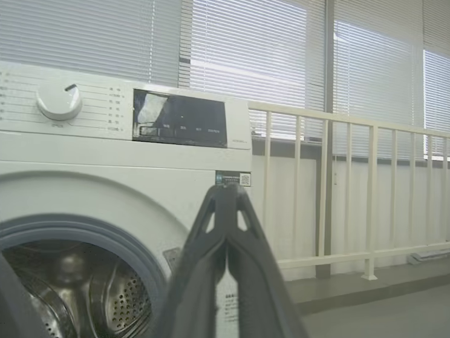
For the white railing and the knob, whose distance to the camera is larger?
(1) the white railing
(2) the knob
=> (1) the white railing
Is the knob's width under 9 cm?
(1) Yes
(2) No
=> (1) Yes
For the log: distance between the knob near <60, 100> and the white washing machine near <87, 156>?
(1) 4.5 cm
(2) 2.6 cm
(3) 1.5 cm
(4) 7.9 cm
=> (4) 7.9 cm
